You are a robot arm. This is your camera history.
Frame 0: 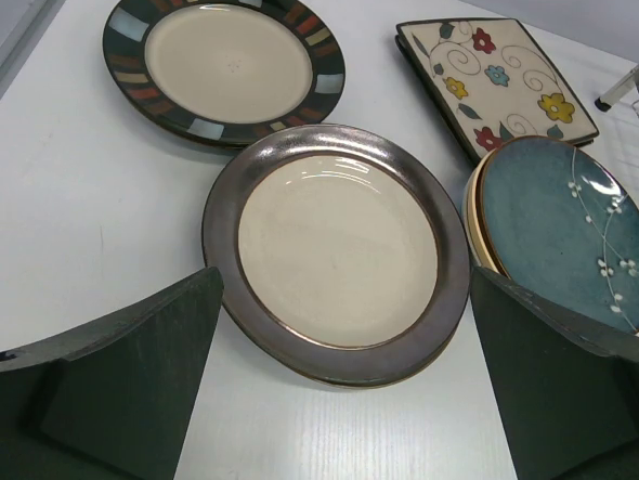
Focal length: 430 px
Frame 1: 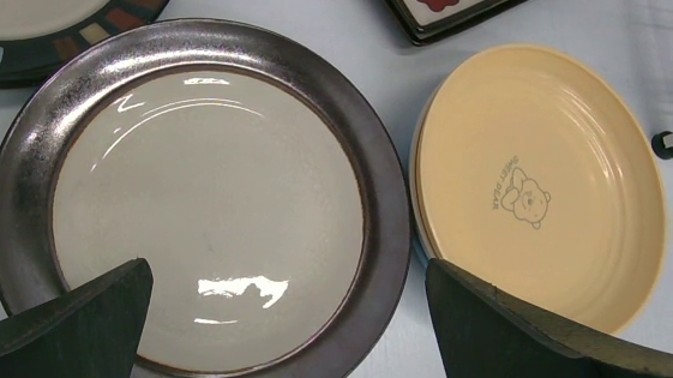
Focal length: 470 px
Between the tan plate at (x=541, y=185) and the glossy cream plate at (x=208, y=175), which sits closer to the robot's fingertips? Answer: The glossy cream plate
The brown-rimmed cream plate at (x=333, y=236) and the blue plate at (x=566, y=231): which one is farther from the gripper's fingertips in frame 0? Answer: The blue plate
